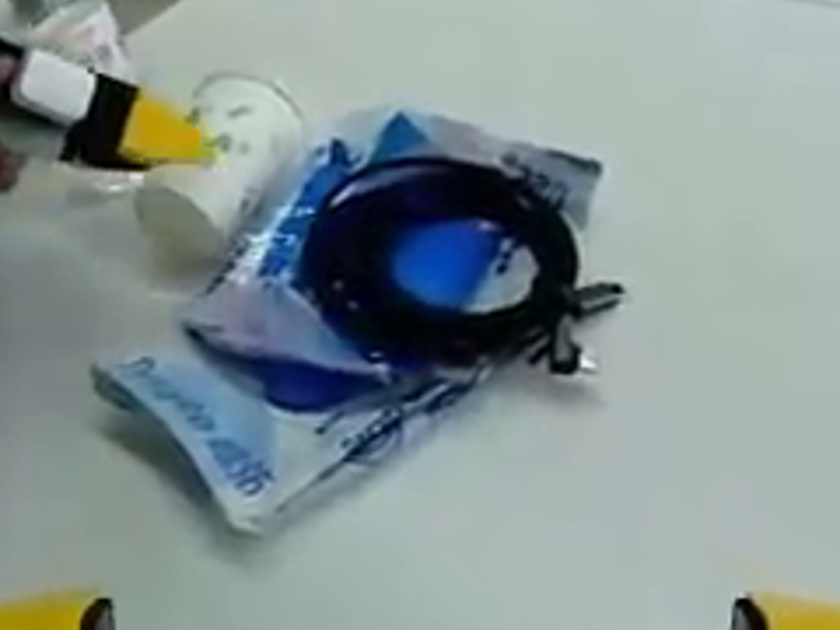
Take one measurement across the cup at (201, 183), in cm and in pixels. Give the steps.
Real size: about 9.8 cm
Endpoints: (155, 244), (274, 89)
Size in pixels = sqrt((274 - 155)^2 + (244 - 89)^2) = 195 px
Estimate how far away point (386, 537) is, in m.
0.234
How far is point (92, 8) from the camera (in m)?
0.378
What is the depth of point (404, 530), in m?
0.235
